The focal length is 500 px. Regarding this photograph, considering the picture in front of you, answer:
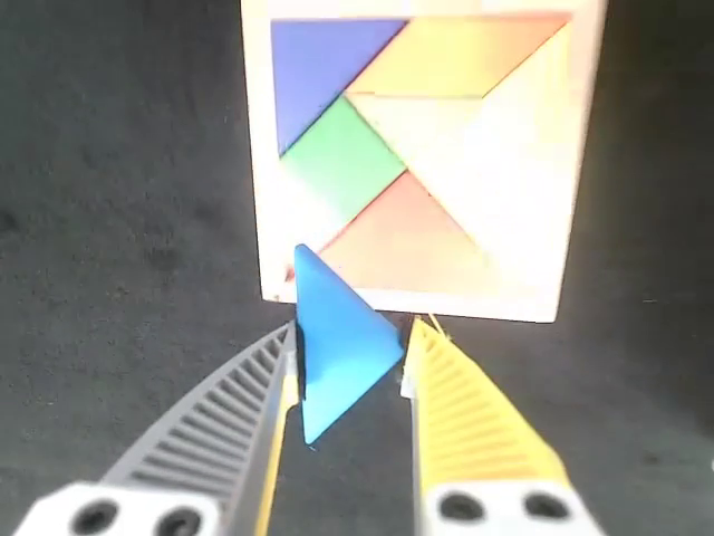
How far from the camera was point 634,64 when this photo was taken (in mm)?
177

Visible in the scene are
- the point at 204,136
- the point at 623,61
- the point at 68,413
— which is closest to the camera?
the point at 623,61

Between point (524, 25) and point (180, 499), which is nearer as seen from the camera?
point (180, 499)

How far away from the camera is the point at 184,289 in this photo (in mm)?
247

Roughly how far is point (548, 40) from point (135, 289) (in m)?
0.21

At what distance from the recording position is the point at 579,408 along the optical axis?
0.736 feet

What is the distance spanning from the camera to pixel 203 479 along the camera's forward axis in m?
0.08

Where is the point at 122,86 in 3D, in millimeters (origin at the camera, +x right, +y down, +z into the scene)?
(-103, -79, 221)

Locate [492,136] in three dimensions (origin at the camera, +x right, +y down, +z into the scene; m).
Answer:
(0.052, -0.050, 0.194)

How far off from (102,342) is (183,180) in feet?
0.34

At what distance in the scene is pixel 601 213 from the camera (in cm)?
19.5

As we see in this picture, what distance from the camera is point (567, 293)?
0.679 feet

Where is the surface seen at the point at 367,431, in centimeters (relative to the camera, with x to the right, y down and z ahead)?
(0.5, 8.2, 25.5)

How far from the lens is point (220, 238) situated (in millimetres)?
235

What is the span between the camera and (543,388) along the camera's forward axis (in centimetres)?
22.5

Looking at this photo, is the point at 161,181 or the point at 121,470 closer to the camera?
the point at 121,470

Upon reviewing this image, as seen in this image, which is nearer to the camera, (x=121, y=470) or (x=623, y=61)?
(x=121, y=470)

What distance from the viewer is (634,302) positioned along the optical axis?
203 millimetres

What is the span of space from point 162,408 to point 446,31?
228 millimetres

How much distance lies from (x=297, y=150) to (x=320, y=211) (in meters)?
0.03

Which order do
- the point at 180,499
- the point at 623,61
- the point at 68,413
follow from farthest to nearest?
the point at 68,413 → the point at 623,61 → the point at 180,499

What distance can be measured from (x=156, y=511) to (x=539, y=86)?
179mm

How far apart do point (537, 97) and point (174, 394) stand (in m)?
0.22
